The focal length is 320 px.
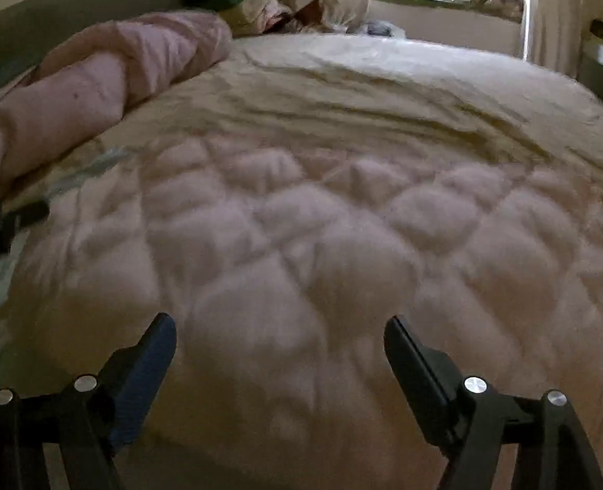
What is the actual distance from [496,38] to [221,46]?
2.087 m

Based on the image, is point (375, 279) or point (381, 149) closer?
point (375, 279)

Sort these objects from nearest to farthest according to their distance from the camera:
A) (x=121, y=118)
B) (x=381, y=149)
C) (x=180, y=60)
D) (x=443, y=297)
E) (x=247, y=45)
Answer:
(x=443, y=297)
(x=381, y=149)
(x=121, y=118)
(x=180, y=60)
(x=247, y=45)

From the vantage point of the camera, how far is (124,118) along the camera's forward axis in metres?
0.682

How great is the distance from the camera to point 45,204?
0.174 metres

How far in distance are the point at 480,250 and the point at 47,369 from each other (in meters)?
0.294

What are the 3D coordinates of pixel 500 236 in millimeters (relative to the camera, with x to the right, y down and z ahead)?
(136, -5, 185)

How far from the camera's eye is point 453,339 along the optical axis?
0.140m

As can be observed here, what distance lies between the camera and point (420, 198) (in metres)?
0.226

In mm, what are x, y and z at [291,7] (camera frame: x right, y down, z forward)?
(-36, -1463, 1563)

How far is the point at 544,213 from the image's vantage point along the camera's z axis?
18.8cm

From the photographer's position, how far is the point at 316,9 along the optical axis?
1742mm

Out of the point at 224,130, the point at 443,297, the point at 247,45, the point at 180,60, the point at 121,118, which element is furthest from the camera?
the point at 247,45

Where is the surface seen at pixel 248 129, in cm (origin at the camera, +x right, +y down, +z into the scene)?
(-8.7, -19.4, 50.5)

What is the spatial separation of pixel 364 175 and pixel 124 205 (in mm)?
204

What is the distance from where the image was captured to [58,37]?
2.666 feet

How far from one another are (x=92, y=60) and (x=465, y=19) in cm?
241.1

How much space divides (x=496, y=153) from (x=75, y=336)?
523 mm

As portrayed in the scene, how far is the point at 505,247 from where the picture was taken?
0.583 ft

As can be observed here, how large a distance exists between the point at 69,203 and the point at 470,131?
547mm

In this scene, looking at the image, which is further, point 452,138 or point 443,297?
point 452,138

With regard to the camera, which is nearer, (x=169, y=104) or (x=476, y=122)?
(x=476, y=122)

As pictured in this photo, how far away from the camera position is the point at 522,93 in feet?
2.016
